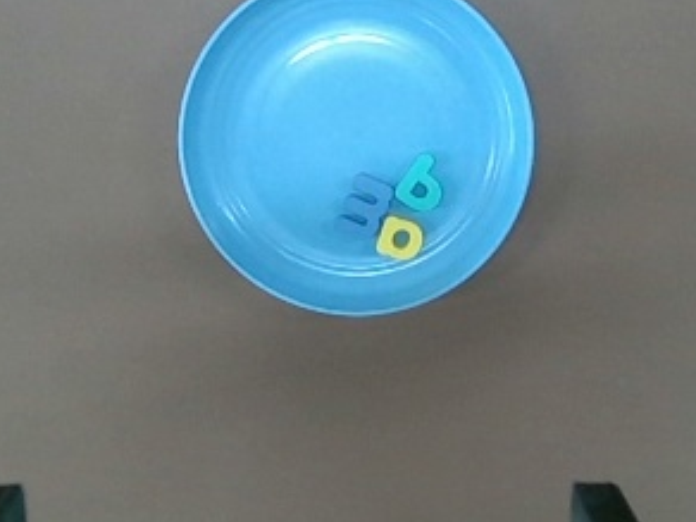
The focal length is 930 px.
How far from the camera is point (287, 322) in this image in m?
0.565

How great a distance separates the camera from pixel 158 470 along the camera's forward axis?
59.4 cm

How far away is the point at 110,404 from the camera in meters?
0.583

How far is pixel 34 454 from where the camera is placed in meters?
0.595

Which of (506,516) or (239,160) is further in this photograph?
(506,516)

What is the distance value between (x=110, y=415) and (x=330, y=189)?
0.199 metres

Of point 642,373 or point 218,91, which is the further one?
point 642,373

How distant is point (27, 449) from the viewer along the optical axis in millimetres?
594

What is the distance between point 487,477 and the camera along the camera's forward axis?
1.924ft

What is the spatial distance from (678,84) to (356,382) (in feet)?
0.848

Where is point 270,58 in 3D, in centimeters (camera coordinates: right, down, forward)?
(-4.4, -11.5, 51.5)

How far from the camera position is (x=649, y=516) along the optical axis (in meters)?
0.589

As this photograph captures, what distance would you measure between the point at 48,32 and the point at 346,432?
0.298 m

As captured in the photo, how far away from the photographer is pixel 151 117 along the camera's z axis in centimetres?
53.5

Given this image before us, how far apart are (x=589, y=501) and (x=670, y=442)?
46.3cm

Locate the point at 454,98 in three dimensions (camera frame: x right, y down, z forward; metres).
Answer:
(0.060, -0.092, 0.518)

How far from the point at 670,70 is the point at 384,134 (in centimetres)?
16.7

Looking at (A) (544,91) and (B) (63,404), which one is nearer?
(A) (544,91)

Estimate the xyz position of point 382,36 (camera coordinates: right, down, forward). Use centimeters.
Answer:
(2.0, -12.7, 51.1)

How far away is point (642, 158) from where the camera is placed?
529 millimetres

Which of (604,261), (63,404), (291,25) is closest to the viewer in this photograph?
(291,25)

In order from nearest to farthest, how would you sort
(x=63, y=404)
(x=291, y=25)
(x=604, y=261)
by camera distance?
(x=291, y=25), (x=604, y=261), (x=63, y=404)

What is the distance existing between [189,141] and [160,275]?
92 millimetres
